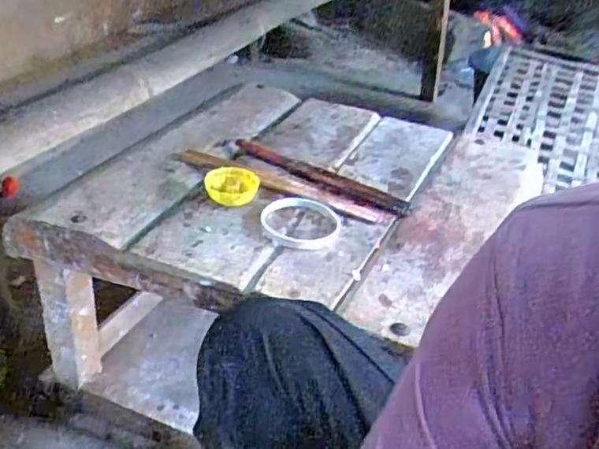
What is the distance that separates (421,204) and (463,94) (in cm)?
141.3

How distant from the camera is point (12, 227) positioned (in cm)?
65.7

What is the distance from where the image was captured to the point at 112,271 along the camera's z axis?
65.2 centimetres

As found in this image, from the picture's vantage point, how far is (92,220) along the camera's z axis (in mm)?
657

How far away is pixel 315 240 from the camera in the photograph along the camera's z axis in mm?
658

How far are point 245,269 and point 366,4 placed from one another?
5.242ft

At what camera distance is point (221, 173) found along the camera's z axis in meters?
0.717

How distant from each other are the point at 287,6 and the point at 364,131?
27.06 inches

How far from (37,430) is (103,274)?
27.3cm

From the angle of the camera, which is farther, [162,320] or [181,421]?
[162,320]

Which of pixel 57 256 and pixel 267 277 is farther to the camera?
pixel 57 256

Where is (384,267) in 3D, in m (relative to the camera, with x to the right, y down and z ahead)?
(0.089, 0.045, 0.638)

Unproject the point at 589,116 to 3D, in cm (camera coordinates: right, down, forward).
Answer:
(59.6, -22.3, 124.7)

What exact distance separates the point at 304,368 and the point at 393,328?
0.328 ft

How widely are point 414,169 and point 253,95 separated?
0.301 m

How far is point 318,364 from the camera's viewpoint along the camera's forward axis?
0.515m

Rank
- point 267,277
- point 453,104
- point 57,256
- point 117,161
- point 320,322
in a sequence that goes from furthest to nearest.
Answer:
point 453,104, point 117,161, point 57,256, point 267,277, point 320,322

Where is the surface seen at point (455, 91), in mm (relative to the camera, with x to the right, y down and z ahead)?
(523, -444, 2029)

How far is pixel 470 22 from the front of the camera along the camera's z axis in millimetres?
2111

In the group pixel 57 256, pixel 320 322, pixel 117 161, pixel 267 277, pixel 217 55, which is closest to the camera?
pixel 320 322

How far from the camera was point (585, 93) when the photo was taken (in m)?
1.318

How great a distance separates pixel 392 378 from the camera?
1.705 feet

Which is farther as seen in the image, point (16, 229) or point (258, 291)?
point (16, 229)
